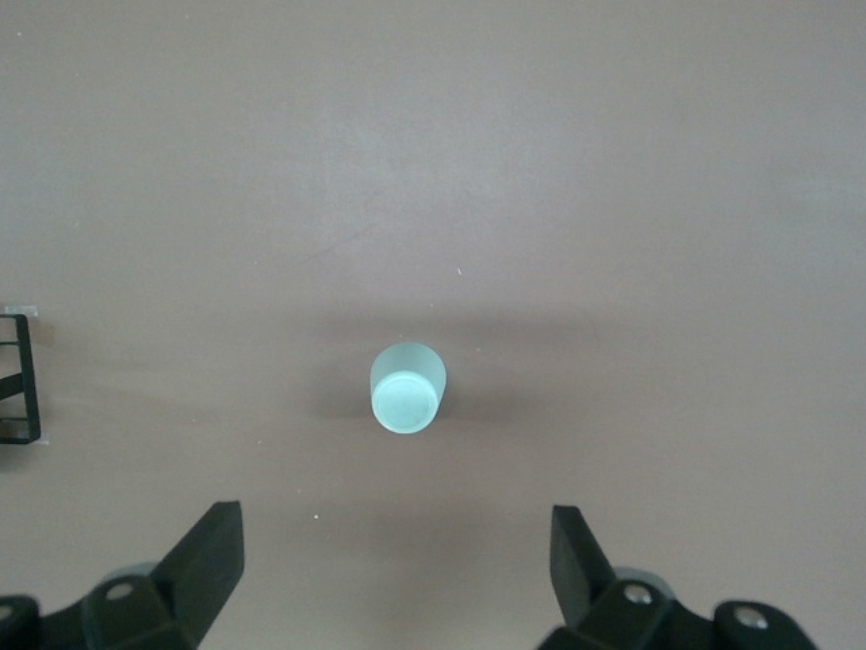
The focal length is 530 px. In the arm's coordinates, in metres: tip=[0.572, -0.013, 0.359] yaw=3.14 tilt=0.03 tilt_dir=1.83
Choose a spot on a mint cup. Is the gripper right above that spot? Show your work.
Mint cup: at (407, 387)
Where the gripper would land: (419, 335)
Offset right in the picture ≈ -0.009 m
Offset up in the picture ≈ -0.031 m
Picture right, in the arm's axes = (cos(yaw), sin(yaw)) = (cos(3.14), sin(3.14)) = (-1.000, 0.002)
Picture up, in the arm's axes = (-sin(yaw), cos(yaw)) = (-0.002, -1.000)
Move = offset right × picture right + offset up × picture up = -0.009 × (-1.000, 0.002) + (-0.031) × (-0.002, -1.000) = (0.009, 0.031) m
New position = tip + move = (0.572, -0.013) + (0.009, 0.031) = (0.581, 0.018) m
Distance to move = √(0.009² + 0.031²) = 0.032 m
Lined up (within 0.02 m)? 0.032 ≥ 0.02, so no
